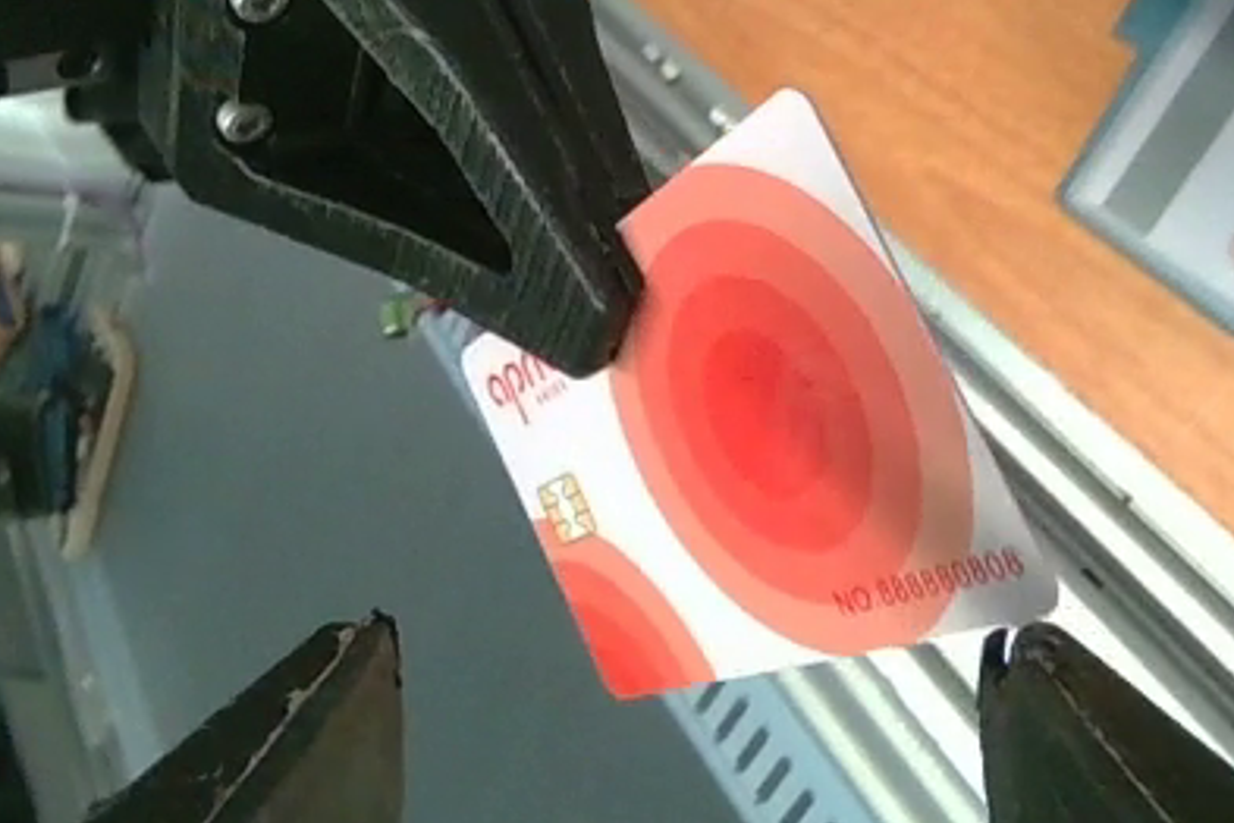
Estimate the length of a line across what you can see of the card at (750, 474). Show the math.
Actual size ≈ 5.3 cm
Endpoints: (622, 224), (842, 654)
Apparent size = sqrt((842 - 622)^2 + (654 - 224)^2) = 483 px
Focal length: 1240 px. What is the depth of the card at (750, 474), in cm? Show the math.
Distance from the camera = focal length * actual size / apparent size = 1240 * 5.3 / 483 = 13.6 cm
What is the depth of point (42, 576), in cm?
82.6
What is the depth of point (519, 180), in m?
0.140
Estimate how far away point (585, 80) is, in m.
0.149
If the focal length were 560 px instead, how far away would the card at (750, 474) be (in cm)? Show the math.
Distance from the camera = focal length * actual size / apparent size = 560 * 5.3 / 483 = 6.1 cm
